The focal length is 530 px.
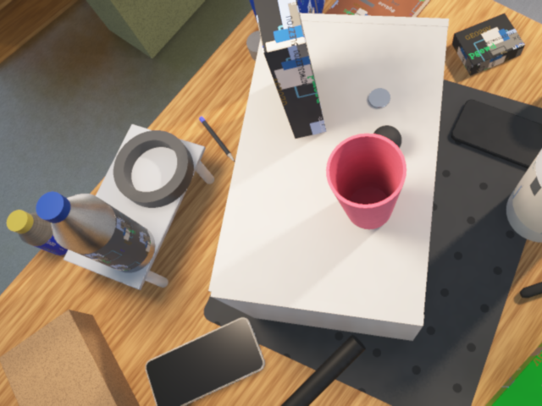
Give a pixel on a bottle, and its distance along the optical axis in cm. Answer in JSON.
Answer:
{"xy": [97, 231], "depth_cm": 59.1}

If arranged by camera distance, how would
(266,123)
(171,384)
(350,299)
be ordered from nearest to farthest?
(350,299) → (266,123) → (171,384)

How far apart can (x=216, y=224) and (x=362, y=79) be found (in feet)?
1.069

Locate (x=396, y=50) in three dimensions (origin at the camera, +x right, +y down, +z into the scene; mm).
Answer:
(147, -179, 613)

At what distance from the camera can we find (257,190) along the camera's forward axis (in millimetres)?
592

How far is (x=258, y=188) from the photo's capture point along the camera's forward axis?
59.3 centimetres

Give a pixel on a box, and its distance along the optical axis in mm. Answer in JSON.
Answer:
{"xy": [488, 44], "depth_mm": 781}

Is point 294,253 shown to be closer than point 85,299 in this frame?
Yes

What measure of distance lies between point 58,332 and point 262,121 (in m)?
0.402

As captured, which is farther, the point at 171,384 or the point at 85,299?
the point at 85,299

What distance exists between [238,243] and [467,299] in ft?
1.102

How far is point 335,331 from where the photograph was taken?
2.368ft

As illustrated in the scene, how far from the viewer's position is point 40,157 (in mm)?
2034

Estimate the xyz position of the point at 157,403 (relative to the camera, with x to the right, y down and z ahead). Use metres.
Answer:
(-0.154, 0.273, 0.733)

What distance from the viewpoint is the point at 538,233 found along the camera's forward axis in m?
0.671

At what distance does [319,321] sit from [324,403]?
5.11 inches

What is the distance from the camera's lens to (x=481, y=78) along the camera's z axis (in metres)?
0.797

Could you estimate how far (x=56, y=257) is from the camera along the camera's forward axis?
0.845 m

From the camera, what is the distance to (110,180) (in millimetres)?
767
